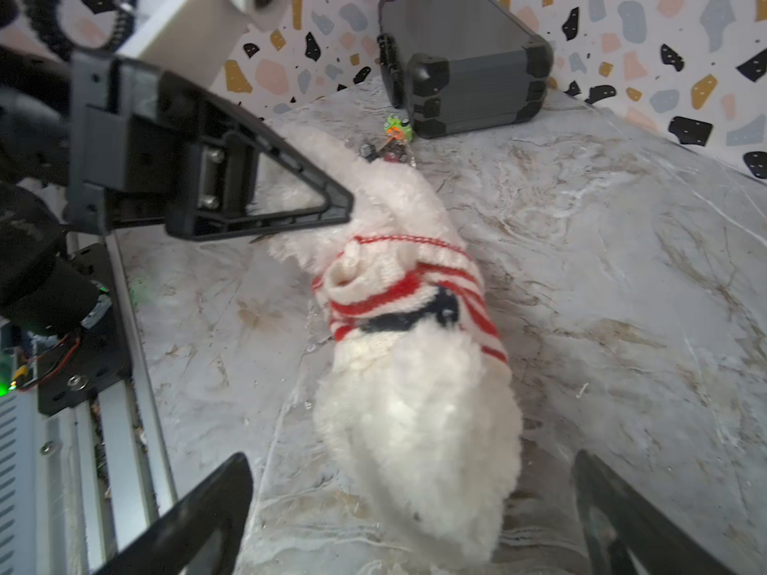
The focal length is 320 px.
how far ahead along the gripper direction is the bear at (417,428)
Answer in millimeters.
12 mm

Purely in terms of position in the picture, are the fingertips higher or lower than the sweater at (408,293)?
lower

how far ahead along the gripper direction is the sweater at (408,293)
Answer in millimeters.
57 mm

